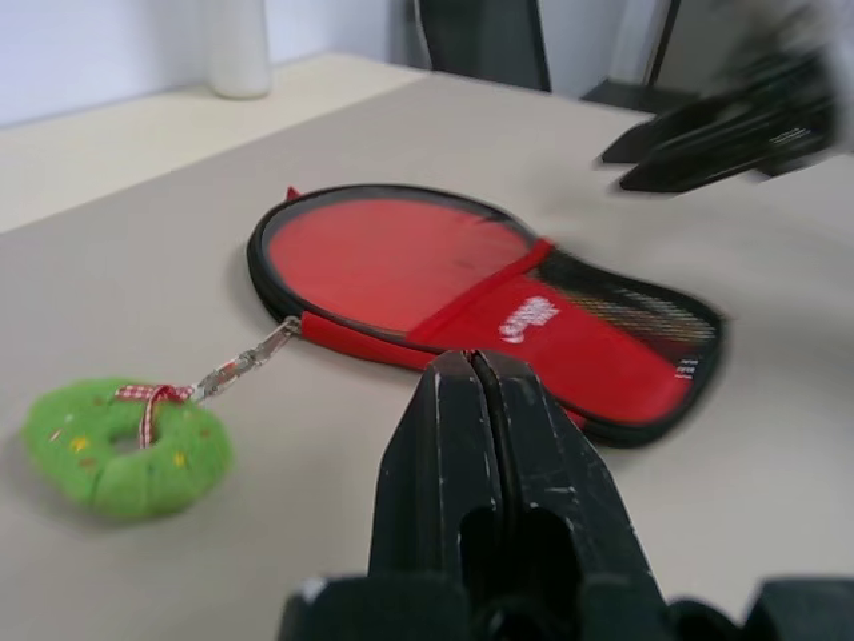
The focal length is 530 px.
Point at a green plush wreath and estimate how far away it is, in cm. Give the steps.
Location: (75, 426)
Edges: (28, 418), (218, 481)
Apparent size = √((218 − 28)² + (481 − 418)²) = 200 px
True size ≈ 7.0 cm
Distance from the camera = focal length × true size / apparent size = 530 × 7.0 / 200 = 18.6 cm
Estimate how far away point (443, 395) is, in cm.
7.2
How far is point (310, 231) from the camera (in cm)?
33.1
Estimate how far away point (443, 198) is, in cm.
39.0
